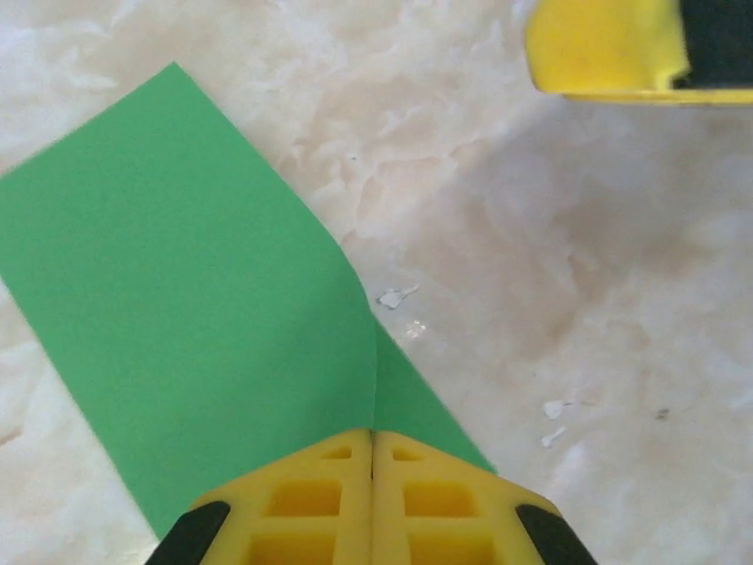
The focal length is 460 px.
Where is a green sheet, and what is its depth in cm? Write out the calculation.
Location: (205, 324)
Opposite edges: (91, 424), (343, 256)
Apparent size = √((343 - 91)² + (424 - 256)²) = 303 px
True size ≈ 10.4 cm
Depth = focal length × true size / apparent size = 460 × 10.4 / 303 = 15.8 cm
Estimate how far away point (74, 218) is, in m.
0.168
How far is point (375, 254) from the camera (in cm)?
18.0
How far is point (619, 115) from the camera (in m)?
0.204
